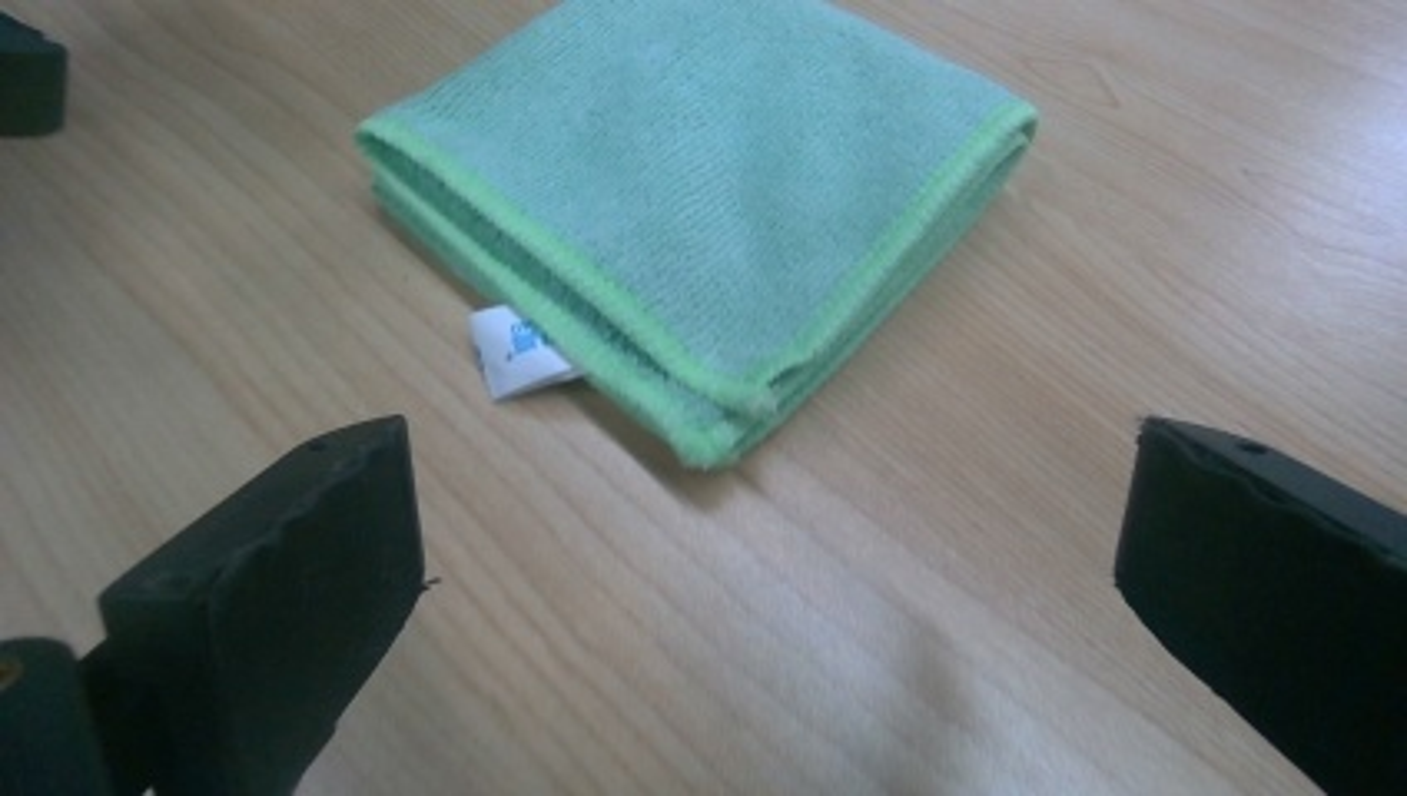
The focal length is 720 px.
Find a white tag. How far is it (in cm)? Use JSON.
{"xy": [525, 366], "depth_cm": 15.5}
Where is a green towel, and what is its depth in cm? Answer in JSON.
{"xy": [695, 174], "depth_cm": 16.5}
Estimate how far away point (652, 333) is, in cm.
14.7
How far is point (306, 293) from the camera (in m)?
0.18
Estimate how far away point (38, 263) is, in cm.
18.3
